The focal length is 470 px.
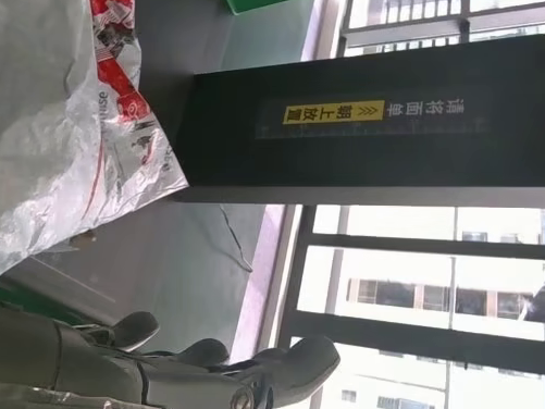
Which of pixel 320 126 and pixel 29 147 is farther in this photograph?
pixel 320 126

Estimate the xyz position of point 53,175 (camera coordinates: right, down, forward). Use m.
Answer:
(-0.130, -0.018, 0.265)

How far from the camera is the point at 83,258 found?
1.213 ft

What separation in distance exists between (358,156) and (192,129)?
0.612ft

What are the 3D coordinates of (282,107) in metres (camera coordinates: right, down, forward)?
(0.008, -0.099, 0.493)

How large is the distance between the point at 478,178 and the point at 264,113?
21.1 centimetres

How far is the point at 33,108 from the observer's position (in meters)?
0.25

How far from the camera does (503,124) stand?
410mm

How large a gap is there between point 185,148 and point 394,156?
0.21 metres

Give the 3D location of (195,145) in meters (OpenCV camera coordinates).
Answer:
(-0.084, -0.064, 0.504)

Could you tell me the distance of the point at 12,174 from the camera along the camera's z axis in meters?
0.25

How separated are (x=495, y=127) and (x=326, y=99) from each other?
15.1 centimetres

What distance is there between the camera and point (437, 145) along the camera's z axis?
41.9 cm

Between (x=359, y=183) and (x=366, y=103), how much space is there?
0.09 metres

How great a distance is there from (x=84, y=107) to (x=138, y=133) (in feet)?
0.20

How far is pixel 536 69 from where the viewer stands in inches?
16.73

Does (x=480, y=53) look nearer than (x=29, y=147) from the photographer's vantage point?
No

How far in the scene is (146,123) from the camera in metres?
0.34

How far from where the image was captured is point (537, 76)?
0.42 meters

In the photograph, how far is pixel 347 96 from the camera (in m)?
0.47
